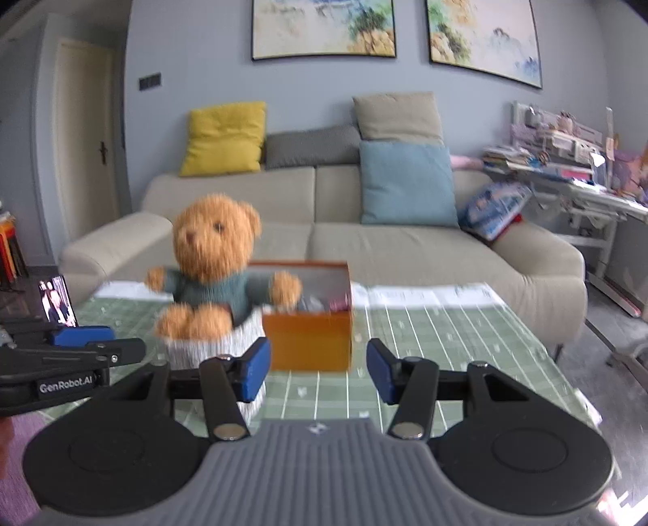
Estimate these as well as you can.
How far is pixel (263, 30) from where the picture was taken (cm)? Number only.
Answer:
122.4
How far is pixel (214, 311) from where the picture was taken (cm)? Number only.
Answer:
32.3
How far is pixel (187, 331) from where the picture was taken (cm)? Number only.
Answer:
30.2
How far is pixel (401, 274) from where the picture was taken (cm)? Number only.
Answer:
85.2
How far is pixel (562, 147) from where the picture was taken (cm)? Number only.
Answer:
117.4
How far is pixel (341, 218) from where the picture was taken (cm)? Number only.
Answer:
138.7
